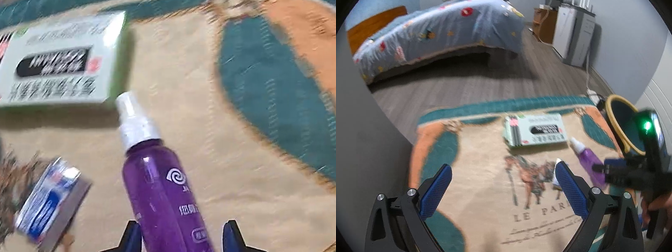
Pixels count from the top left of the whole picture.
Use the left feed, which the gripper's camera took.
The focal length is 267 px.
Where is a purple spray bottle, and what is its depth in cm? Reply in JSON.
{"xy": [177, 228], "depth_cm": 10.6}
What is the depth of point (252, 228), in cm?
13.7
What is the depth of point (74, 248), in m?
0.151
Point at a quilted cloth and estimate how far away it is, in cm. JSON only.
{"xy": [272, 159], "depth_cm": 14.3}
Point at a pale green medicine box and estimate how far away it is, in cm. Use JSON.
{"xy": [55, 67], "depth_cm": 15.8}
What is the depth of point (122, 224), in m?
0.151
